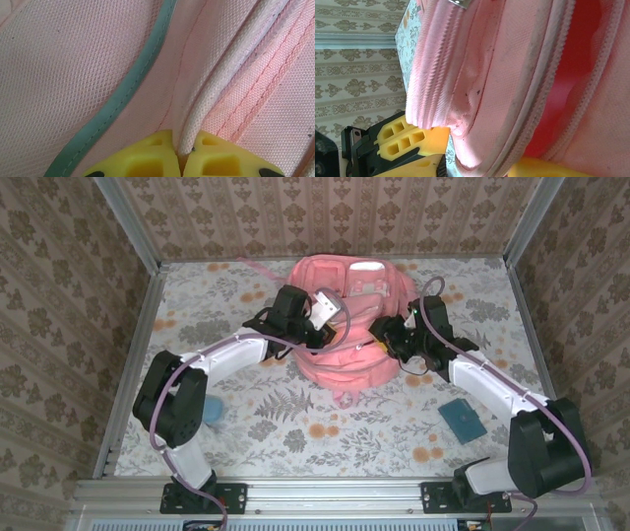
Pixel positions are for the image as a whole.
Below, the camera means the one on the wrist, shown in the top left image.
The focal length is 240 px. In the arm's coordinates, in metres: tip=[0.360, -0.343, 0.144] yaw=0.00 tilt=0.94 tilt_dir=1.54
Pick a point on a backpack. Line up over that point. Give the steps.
Backpack: pixel (101, 61)
Where the gripper would land: (181, 142)
Gap right in the picture ≈ -0.037 m
Gap up in the picture ≈ 0.038 m
Picture right, in the arm's axes = (cos(yaw), sin(yaw)) = (cos(0.00), sin(0.00)) = (1.000, 0.000)
Picture up, in the arm's axes = (-sin(yaw), cos(yaw)) = (0.000, 1.000)
Move = gap right · picture right + gap up · picture up = -0.037 · (1.000, 0.000) + 0.038 · (0.000, 1.000) = (-0.037, 0.038) m
Target = tip + move = (0.360, -0.343) + (-0.037, 0.038) = (0.323, -0.305) m
Length of the move = √((-0.037)² + 0.038²) = 0.053 m
Lined up before the move (within 0.02 m)? 0.053 ≥ 0.02, so no
